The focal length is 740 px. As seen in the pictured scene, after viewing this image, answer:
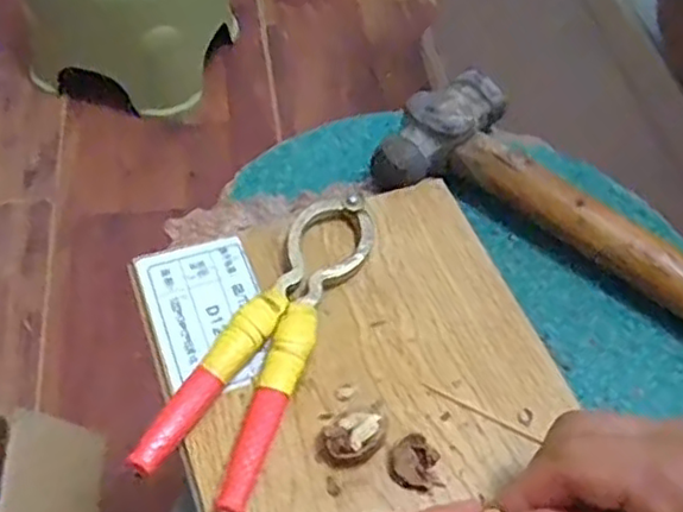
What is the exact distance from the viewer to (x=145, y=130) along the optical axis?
1.084m

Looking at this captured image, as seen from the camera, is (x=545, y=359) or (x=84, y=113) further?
(x=84, y=113)

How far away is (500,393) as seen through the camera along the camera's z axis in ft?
1.060

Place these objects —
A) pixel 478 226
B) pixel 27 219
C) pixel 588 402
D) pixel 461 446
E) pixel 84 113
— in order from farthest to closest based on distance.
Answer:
pixel 84 113 → pixel 27 219 → pixel 478 226 → pixel 588 402 → pixel 461 446

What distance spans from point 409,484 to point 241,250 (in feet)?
0.452

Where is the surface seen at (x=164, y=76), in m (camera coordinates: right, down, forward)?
(-0.245, -0.249, 1.033)

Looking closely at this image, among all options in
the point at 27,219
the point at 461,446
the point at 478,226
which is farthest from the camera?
the point at 27,219

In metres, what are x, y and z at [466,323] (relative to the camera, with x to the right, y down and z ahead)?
(0.059, 0.032, 0.344)

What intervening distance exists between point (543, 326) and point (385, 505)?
128 millimetres

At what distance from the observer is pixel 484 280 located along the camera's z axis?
36.0 cm

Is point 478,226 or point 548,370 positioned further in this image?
point 478,226

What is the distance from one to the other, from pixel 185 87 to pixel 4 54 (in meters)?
0.305

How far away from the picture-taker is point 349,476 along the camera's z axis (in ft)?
0.976

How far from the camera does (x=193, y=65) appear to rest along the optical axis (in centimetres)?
106.7

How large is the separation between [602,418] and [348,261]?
0.139 m

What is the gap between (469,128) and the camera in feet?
1.313

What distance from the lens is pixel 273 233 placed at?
367mm

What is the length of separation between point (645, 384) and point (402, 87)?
2.750 ft

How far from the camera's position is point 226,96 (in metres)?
1.097

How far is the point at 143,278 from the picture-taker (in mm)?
346

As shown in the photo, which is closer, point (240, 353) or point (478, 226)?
point (240, 353)

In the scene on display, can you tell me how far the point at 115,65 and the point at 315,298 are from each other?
800 mm

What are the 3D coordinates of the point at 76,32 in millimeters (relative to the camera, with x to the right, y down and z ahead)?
(-355, -299, 1003)
